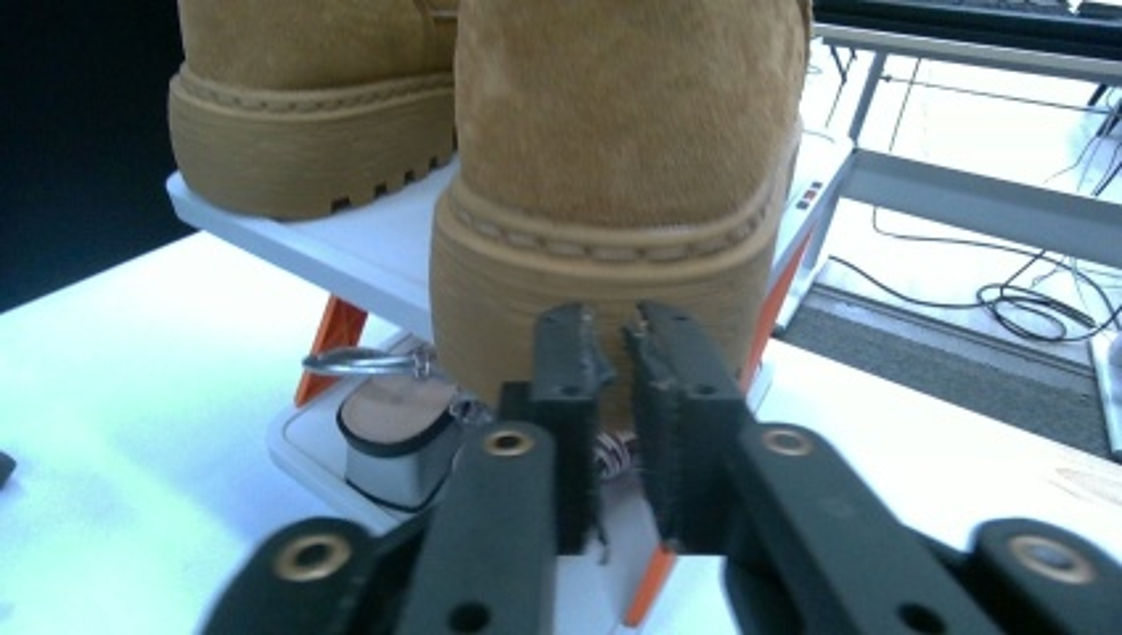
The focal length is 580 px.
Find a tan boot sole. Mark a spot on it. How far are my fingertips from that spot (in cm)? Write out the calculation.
Where the fingertips would meet: pixel (605, 350), depth ≈ 11.2 cm
Tan boot sole: pixel (287, 154), depth ≈ 20.5 cm
Forward = object depth − fingertip depth = 20.5 − 11.2 = 9.3 cm
Right of the fingertips ≈ -10.6 cm
Down from the fingertips ≈ -6.5 cm
Total distance = √(forward² + right² + down²) = √(9.3² + (-10.6)² + (-6.5)²) = 15.5 cm
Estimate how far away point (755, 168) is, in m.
0.117
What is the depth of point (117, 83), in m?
0.992
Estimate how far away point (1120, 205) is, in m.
1.277
